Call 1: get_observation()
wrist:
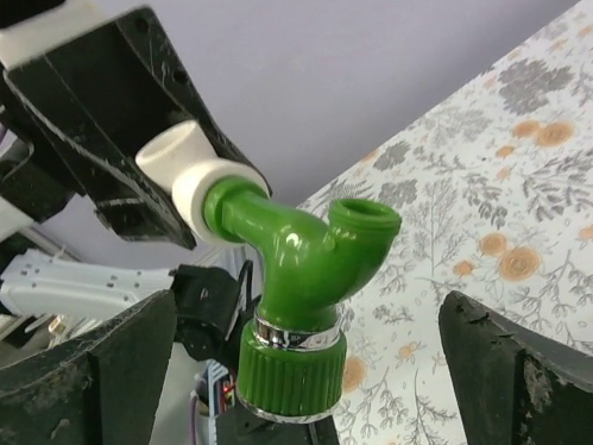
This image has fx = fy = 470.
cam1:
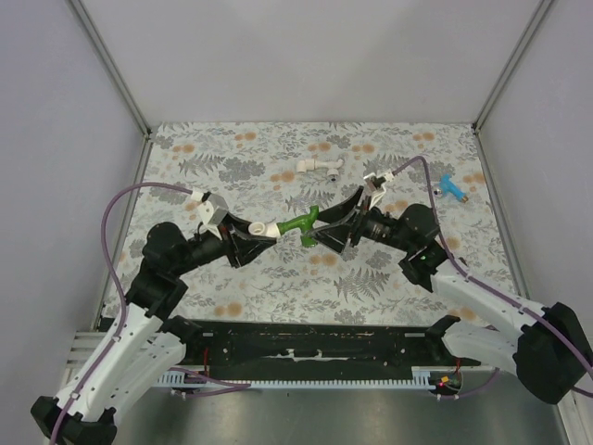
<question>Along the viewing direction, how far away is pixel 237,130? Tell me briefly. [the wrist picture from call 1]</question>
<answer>The distance from the camera to pixel 237,130 is 75.4 cm.</answer>
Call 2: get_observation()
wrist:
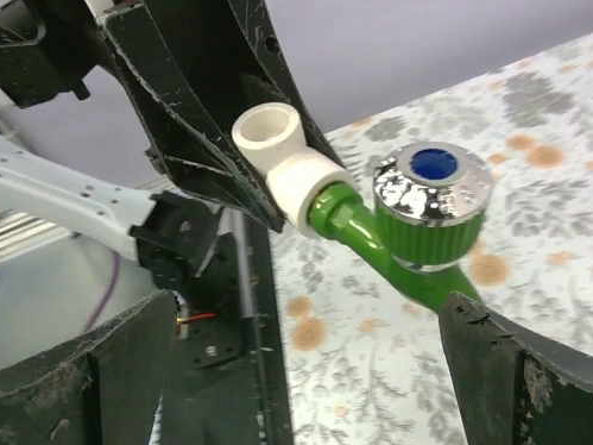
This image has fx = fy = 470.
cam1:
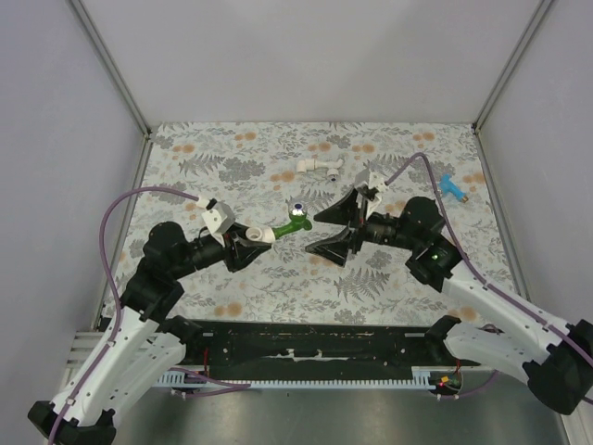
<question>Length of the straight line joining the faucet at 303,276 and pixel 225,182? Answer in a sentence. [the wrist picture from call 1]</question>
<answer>The Euclidean distance from the faucet at 303,276 to pixel 225,182 measures 7.1 cm.</answer>
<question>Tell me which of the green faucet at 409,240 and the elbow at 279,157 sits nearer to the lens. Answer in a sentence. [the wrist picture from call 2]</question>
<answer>Of the green faucet at 409,240 and the elbow at 279,157, the shallower in depth is the green faucet.</answer>
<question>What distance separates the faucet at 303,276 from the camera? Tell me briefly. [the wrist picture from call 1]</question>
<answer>The depth at the faucet at 303,276 is 13.9 cm.</answer>
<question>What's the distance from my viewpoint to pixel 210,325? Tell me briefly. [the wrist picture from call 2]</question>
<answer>In camera coordinates, pixel 210,325 has a depth of 54.1 cm.</answer>
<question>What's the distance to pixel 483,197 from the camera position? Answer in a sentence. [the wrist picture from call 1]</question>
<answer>The estimated depth of pixel 483,197 from the camera is 52.8 cm.</answer>
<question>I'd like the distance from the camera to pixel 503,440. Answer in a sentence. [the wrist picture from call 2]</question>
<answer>The estimated depth of pixel 503,440 from the camera is 9.9 cm.</answer>
